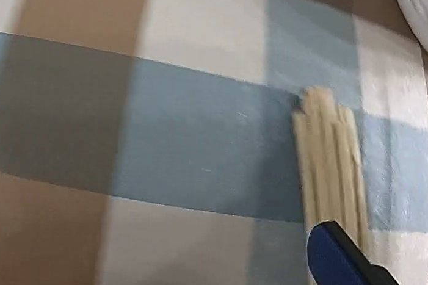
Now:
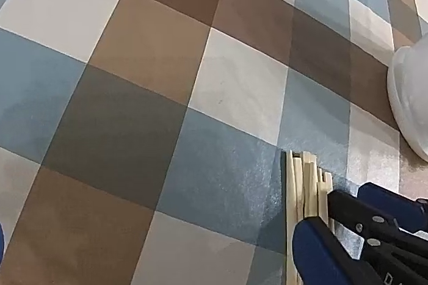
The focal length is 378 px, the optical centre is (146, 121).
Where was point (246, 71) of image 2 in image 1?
[212, 1]
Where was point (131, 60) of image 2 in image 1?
[62, 17]
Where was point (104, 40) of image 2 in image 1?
[30, 2]
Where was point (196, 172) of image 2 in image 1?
[162, 138]
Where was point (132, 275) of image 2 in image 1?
[98, 280]
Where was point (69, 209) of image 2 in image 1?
[9, 212]
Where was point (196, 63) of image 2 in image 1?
[144, 3]
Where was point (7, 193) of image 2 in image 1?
out of view
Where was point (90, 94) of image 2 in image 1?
[16, 69]
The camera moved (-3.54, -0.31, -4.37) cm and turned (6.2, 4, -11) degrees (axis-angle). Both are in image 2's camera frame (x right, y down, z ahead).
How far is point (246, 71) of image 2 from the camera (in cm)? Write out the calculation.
In image 1: (212, 1)
Lens distortion: too large to triangulate
Estimated depth ~ 23.9 cm
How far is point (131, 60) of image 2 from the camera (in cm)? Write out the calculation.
In image 1: (62, 17)
Lens distortion: too large to triangulate
Estimated depth ~ 21.8 cm
